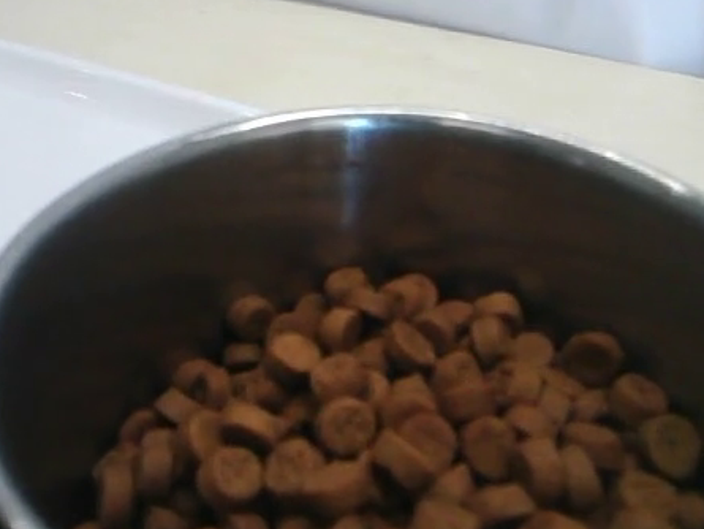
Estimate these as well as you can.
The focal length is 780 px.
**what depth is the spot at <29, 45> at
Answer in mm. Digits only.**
350

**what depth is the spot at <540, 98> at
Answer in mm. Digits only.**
319

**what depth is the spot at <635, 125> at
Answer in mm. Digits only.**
301

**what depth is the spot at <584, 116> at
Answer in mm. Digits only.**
306

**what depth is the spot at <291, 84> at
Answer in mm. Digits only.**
322

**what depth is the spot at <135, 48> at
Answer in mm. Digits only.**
350

